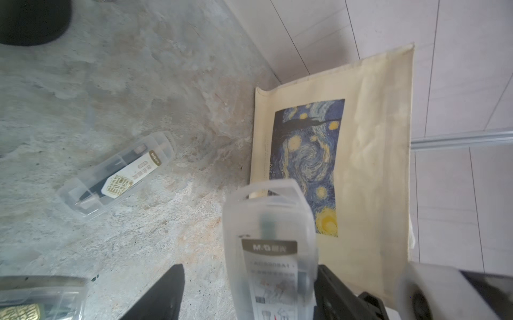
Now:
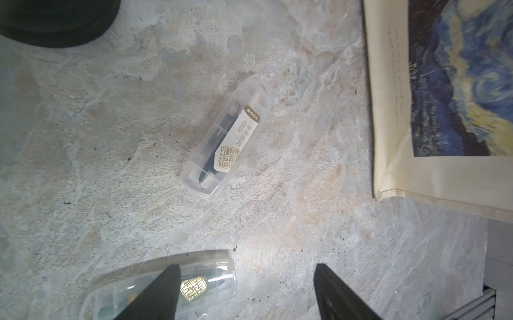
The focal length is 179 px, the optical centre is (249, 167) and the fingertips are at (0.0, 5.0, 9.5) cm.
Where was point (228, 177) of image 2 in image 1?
[113, 203]
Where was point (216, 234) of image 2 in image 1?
[77, 259]
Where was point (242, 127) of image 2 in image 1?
[142, 165]
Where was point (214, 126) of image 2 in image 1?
[116, 156]
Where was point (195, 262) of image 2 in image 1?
[35, 288]
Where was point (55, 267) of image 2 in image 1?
out of view
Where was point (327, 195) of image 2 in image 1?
[205, 240]
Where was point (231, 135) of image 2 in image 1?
[129, 168]
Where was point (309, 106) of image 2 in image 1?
[206, 167]
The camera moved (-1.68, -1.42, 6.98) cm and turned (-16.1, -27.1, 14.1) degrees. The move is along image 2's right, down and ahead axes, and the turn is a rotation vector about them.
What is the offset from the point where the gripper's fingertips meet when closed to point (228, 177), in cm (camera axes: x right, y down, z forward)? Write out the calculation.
Same point in image 1: (113, 203)
Lens distortion: small, but non-square pixels can throw off triangulation
Estimated depth ~ 19.4 cm
Right of the camera = (x - centre x) * depth / focal length = (228 - 249) * 19.4 / 179 = -2.3 cm
Down from the camera = (y - centre y) * depth / focal length = (177 - 167) * 19.4 / 179 = 1.1 cm
From the fingertips = (right, down, depth) - fingertips = (-2.3, 1.1, 19.4) - (0.0, 5.0, 9.5) = (-2.3, -3.9, 9.9) cm
Would closing now pinch that exact spot? no
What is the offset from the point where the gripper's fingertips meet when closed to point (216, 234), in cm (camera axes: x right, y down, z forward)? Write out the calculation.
Same point in image 1: (77, 259)
Lens distortion: small
Without the rotation = (77, 259) rotated by (16.1, 27.1, -14.1) degrees = (216, 207)
Disparity in y = 207 - 234 = -27 px
Pixels from centre = 207 - 167 = 40 px
Depth = (focal length * move down - pixels from centre * move ahead) / disparity = (179 * (-1.42) - 40 * 6.98) / (-27) = (-254.18 - 279.2) / (-27) = -533.38 / (-27) = 19.8 cm
Right of the camera ~ -3.6 cm
Down from the camera ~ 6.9 cm
From the fingertips = (right, down, depth) - fingertips = (-3.6, 6.9, 19.8) - (0.0, 5.0, 9.5) = (-3.6, 1.9, 10.3) cm
Would closing now pinch that exact spot? no
